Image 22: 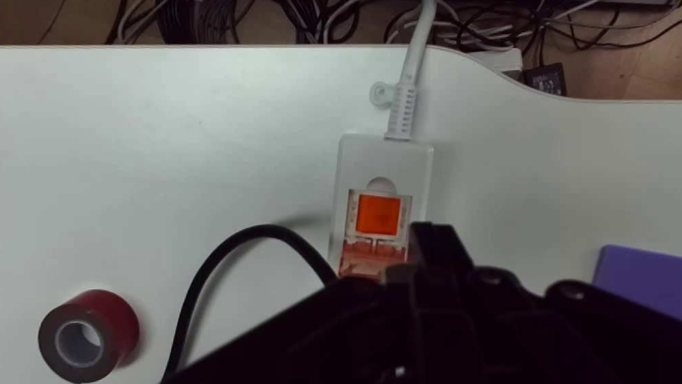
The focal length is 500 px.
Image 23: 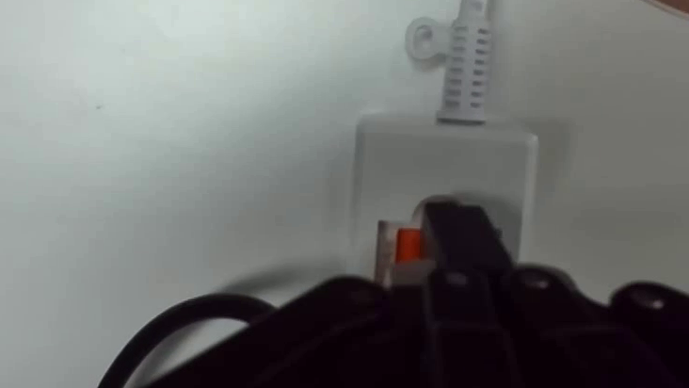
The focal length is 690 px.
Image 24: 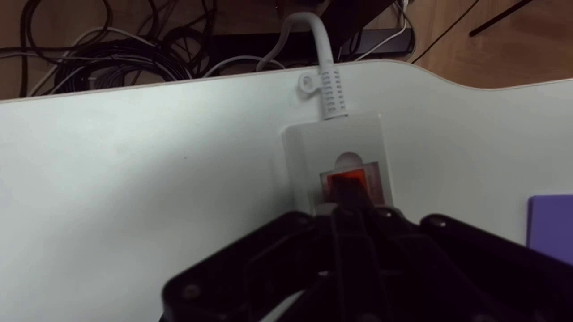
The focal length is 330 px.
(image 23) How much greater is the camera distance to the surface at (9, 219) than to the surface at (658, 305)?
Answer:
11.3 cm
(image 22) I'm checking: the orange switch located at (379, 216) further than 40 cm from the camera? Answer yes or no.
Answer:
no
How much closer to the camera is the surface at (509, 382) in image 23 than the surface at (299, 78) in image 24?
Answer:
10.8 cm
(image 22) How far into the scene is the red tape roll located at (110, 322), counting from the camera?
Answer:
30.0 cm
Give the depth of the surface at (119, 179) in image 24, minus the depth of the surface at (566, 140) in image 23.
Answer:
-3.5 cm
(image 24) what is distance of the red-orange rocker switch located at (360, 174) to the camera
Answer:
17.8 cm
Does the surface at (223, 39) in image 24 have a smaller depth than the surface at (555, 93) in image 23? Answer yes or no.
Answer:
no
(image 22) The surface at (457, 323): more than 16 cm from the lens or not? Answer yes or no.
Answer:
no
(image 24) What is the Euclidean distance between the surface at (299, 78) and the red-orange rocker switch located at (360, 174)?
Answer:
7.0 cm
